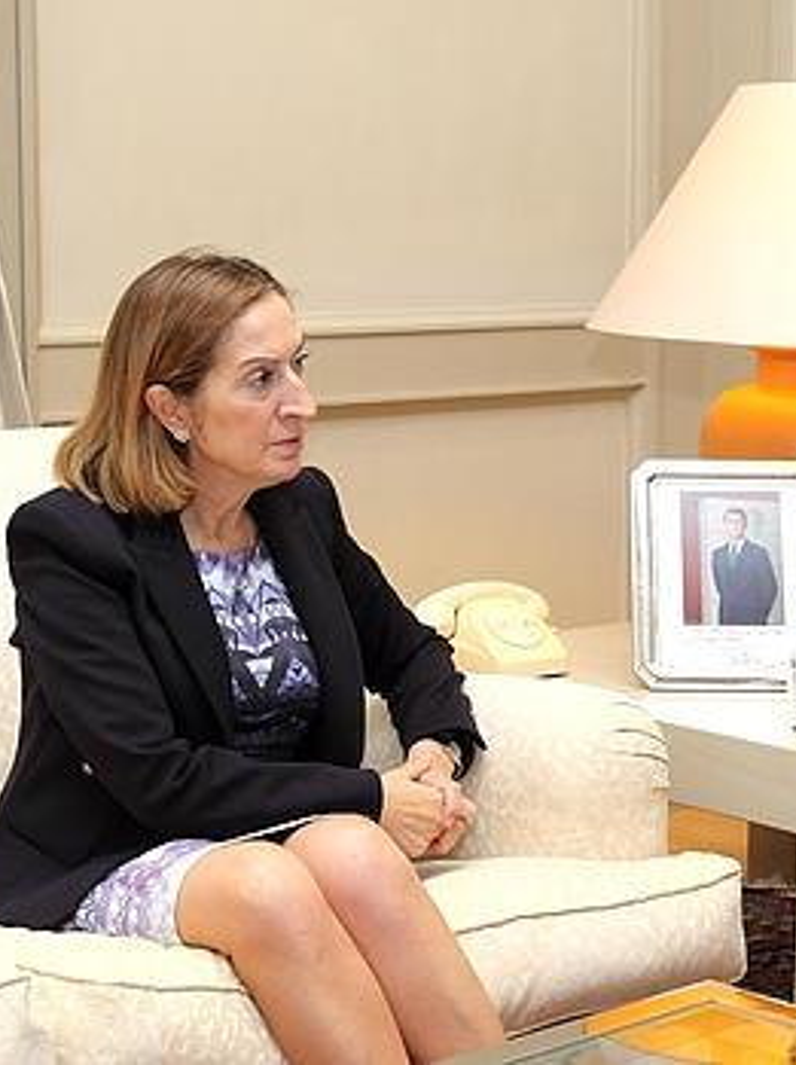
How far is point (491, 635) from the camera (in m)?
3.418
